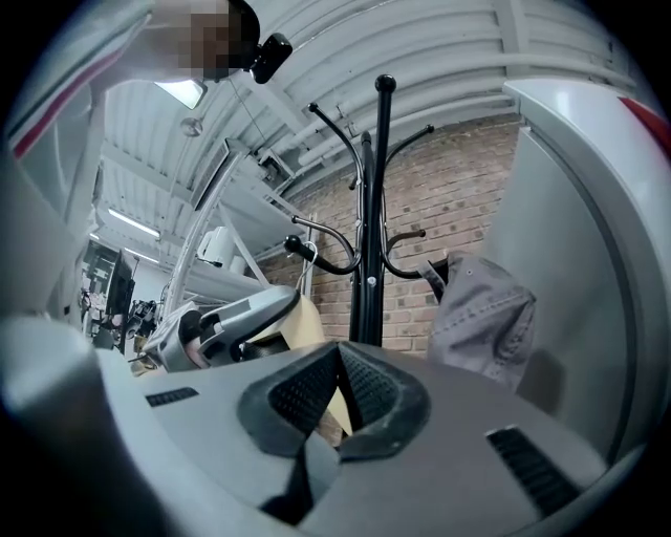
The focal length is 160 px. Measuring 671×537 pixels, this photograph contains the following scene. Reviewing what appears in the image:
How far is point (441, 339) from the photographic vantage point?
0.391 feet

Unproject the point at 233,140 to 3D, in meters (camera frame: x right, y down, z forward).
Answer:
(-0.984, -1.192, 1.107)

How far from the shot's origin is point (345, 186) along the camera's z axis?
1.130m

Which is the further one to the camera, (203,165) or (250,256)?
(203,165)

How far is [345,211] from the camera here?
1035 mm

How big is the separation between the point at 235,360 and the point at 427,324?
25.82 inches

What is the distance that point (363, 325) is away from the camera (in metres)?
0.216

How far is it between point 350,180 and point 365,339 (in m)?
1.179

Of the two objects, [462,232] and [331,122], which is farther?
[462,232]

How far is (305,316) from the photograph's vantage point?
156 mm

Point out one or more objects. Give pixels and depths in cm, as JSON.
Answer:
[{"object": "rack", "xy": [372, 242], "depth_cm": 23.9}]

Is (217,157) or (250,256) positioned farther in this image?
(217,157)

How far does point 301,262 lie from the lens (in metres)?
1.100

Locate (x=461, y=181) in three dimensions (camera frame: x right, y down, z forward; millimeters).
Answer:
(649, -438, 646)

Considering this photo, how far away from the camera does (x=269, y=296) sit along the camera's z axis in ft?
0.481

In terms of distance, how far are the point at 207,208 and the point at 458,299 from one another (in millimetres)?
734

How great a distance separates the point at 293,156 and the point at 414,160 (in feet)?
3.527

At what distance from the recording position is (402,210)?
79.9 centimetres
